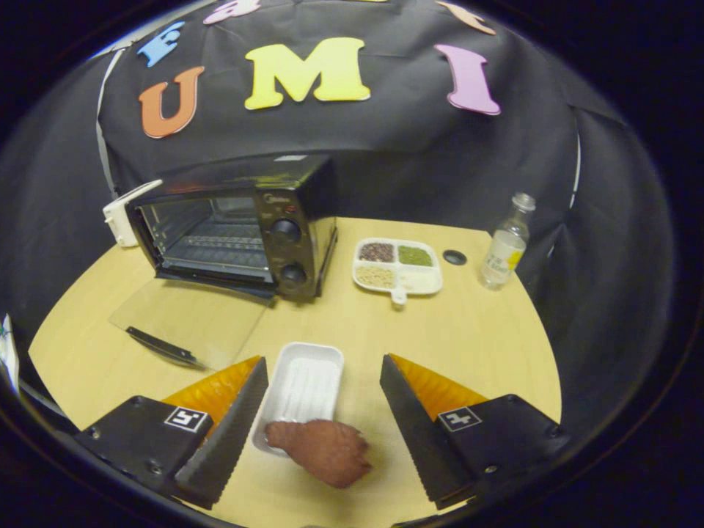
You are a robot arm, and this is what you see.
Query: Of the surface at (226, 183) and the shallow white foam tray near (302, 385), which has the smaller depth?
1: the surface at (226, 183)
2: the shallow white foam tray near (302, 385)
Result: 2: the shallow white foam tray near (302, 385)
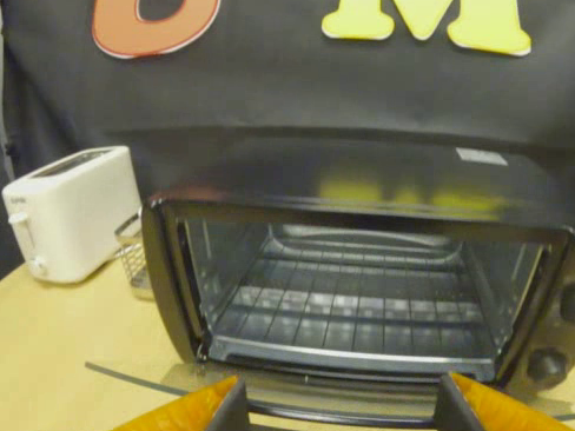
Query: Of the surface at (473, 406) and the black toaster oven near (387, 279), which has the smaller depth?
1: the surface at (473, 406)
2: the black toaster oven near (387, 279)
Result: 1: the surface at (473, 406)
